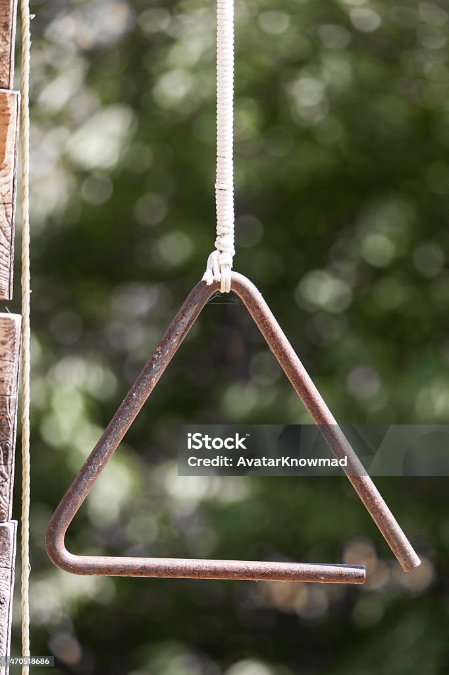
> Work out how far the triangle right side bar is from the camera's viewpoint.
75.2 centimeters
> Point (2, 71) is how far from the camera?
76.6 centimeters
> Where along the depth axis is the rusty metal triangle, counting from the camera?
73.6 centimeters
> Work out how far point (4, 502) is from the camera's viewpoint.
76.2 centimeters
